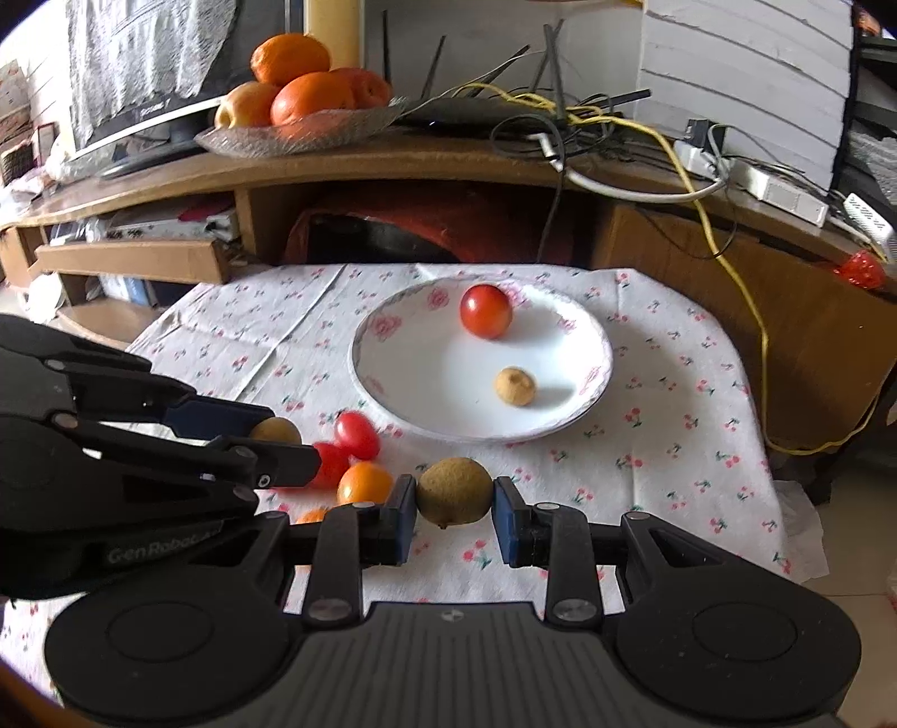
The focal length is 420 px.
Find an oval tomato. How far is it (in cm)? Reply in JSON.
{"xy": [356, 435], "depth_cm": 24.7}
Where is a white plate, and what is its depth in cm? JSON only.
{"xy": [415, 360], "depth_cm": 31.6}
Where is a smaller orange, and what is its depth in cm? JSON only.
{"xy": [365, 481], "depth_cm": 21.4}
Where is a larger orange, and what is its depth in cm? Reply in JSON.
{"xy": [285, 56], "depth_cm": 32.1}
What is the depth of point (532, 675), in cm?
4.4
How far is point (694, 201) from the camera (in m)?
0.307
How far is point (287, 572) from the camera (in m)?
0.081
